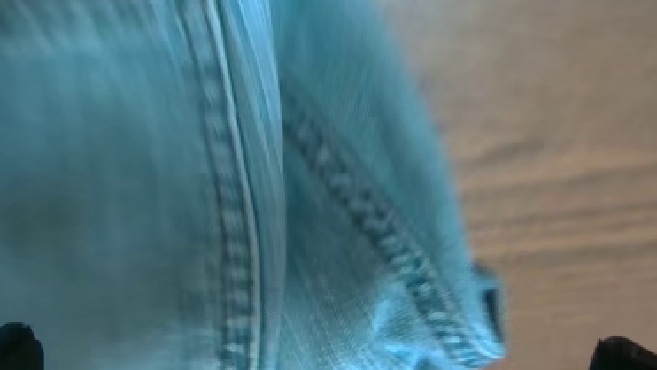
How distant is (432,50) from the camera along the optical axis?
20.5 centimetres

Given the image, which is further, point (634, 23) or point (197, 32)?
point (634, 23)

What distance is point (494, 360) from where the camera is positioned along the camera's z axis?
27.4cm

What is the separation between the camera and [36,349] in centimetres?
9.5

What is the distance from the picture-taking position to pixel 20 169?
189 mm

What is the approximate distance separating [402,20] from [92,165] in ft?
0.385

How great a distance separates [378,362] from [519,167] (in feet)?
0.331

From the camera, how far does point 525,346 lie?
0.902 feet

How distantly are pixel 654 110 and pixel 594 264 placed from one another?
0.074 metres

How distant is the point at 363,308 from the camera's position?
0.233 meters

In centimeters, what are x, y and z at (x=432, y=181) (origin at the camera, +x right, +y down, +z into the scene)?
(4.1, -0.2, 22.6)

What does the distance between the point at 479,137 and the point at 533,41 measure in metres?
0.041

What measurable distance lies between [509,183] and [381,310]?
7.3 cm

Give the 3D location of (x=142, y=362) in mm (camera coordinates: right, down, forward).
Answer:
(-73, 69, 227)

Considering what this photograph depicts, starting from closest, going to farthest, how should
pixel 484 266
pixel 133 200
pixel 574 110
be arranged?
pixel 133 200 → pixel 574 110 → pixel 484 266

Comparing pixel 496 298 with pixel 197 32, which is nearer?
pixel 197 32

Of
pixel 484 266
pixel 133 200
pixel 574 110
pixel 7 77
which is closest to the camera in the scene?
pixel 7 77

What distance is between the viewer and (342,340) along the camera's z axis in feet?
0.780

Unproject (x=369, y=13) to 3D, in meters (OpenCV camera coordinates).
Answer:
(0.014, -0.059, 0.194)

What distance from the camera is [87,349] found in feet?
0.723

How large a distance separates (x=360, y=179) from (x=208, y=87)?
0.065 metres

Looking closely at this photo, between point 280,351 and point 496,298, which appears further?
point 496,298

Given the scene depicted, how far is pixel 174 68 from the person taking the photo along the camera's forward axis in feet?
0.604
